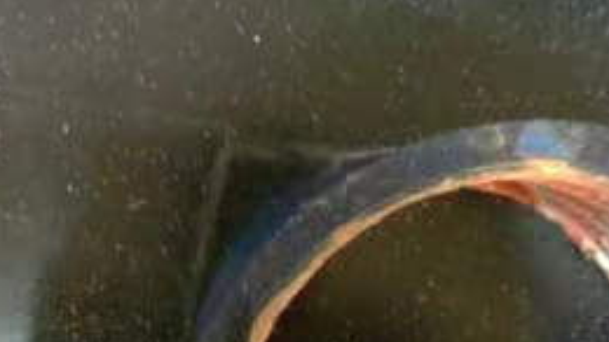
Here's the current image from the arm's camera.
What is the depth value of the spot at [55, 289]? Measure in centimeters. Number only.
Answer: 14.1
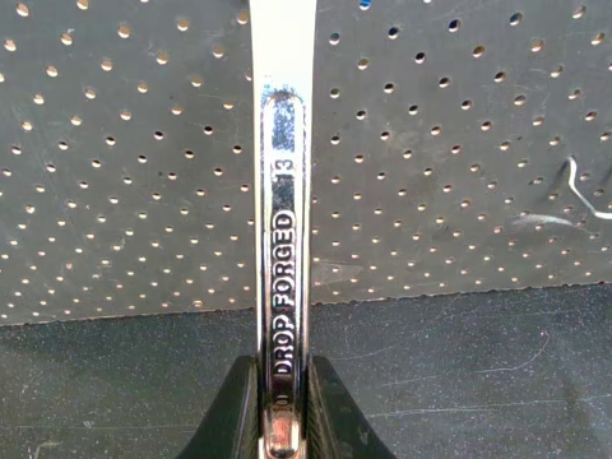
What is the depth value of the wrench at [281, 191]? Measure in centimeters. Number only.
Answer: 7.6
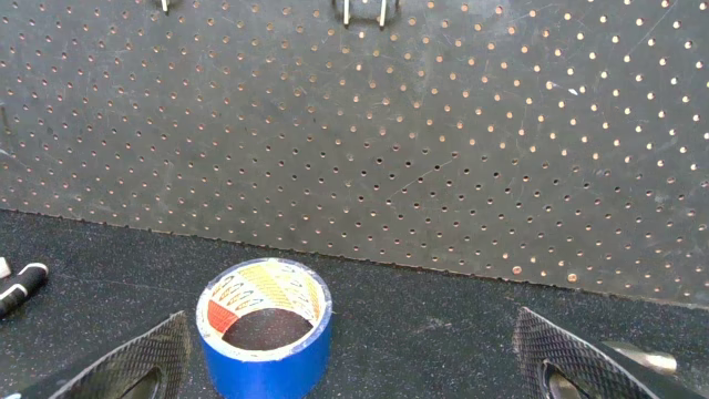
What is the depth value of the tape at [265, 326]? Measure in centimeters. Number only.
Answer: 29.2
